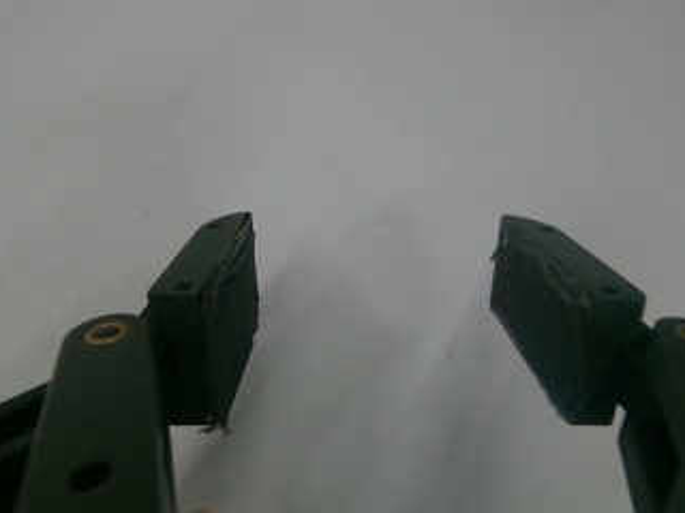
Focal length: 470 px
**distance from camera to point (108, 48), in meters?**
0.145

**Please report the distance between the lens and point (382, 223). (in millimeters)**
140

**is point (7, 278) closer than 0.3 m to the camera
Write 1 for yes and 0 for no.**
1

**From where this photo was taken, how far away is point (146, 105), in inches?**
5.6

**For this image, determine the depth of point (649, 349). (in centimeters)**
6.9

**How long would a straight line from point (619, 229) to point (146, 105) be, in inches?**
6.1

